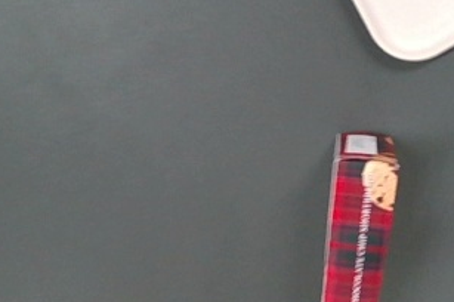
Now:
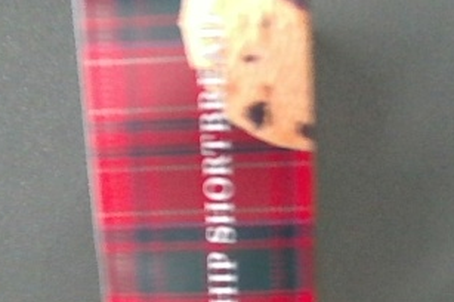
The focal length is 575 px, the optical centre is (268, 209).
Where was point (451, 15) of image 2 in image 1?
[450, 141]
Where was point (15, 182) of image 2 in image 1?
[274, 177]
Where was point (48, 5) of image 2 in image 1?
[299, 116]
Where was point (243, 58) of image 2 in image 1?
[380, 180]
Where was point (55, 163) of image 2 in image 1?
[290, 173]
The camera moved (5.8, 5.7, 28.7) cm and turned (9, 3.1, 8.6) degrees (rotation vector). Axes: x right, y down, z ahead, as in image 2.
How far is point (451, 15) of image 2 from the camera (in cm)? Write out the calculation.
Same point in image 1: (450, 141)
Lens distortion: small
Corrected for the turn = (450, 141) rotated by (-9, -3.1, -8.6) degrees = (410, 208)
Disparity in y = 208 - 15 = 193 px
Pixels from centre = 208 - 209 = -1 px
Depth = (focal length × move down - pixels from centre × move ahead) / disparity = (575 × 5.7 - (-1) × 28.7) / 193 = (3277.5 - (-28.7)) / 193 = 3306.2 / 193 = 17.1 cm
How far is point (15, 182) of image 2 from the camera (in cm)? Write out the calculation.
Same point in image 1: (274, 177)
Lens distortion: small
Corrected for the turn = (274, 177) rotated by (-9, -3.1, -8.6) degrees = (245, 269)
Disparity in x = 245 - 15 = 230 px
Pixels from centre = 245 - 268 = -23 px
Depth = (focal length × move right - pixels from centre × move ahead) / disparity = (575 × 5.8 - (-23) × 28.7) / 230 = (3335 - (-660.1)) / 230 = 3995.1 / 230 = 17.4 cm
